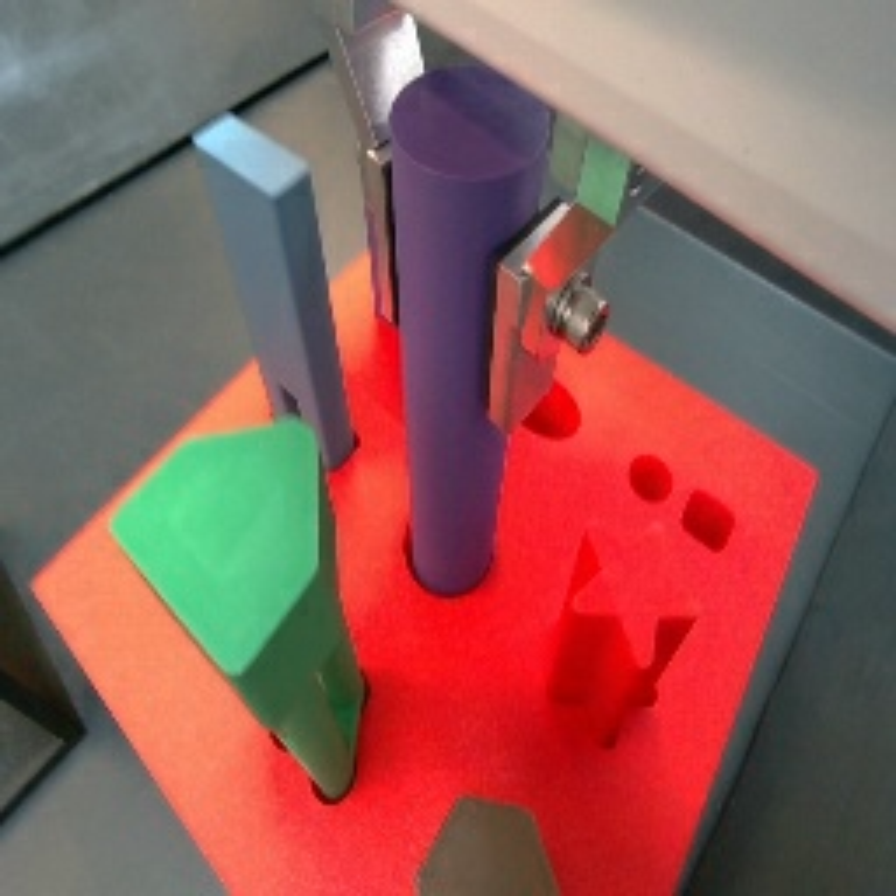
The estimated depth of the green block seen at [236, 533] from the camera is 10 centimetres.
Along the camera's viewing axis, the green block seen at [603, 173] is 10 centimetres out.
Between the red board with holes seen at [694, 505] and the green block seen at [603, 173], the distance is 16 centimetres.
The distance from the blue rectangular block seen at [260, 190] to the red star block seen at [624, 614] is 14 centimetres.
